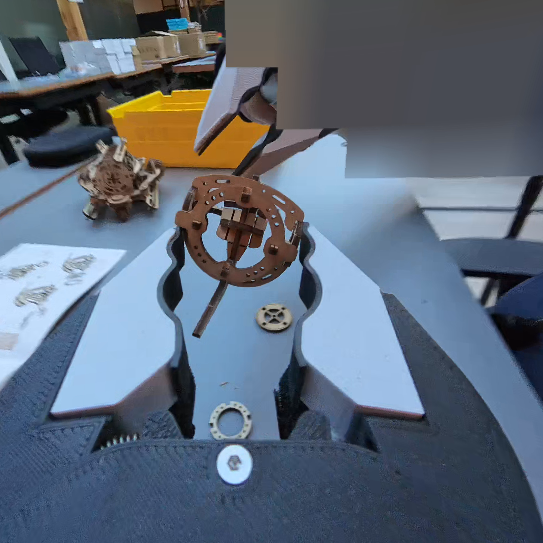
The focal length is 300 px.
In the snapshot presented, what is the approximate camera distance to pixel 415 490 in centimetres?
5.1

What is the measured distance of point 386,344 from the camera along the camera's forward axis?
0.262ft

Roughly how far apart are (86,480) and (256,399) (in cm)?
16.5

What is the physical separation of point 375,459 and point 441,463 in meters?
0.013

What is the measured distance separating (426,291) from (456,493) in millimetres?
257

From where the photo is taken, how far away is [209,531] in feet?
0.147

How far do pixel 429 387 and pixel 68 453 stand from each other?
74mm

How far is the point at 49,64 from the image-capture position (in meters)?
3.003

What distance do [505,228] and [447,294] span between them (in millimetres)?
1829

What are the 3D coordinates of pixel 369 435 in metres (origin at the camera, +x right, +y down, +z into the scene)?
(0.018, 0.031, 0.062)

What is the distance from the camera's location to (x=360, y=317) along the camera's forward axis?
87mm

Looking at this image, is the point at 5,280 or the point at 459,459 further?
the point at 5,280

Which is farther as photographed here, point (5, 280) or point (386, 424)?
point (5, 280)

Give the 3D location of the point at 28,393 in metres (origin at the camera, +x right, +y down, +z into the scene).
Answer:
(-0.053, 0.026, 0.062)

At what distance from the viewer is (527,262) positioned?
1.573 feet

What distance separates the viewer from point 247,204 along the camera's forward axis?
0.130 metres

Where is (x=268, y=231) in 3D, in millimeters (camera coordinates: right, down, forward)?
(-6, -49, 352)

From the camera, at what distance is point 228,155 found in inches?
20.11

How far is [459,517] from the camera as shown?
5.3 cm

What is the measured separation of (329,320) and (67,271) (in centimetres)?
31.6

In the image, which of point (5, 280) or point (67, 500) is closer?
point (67, 500)
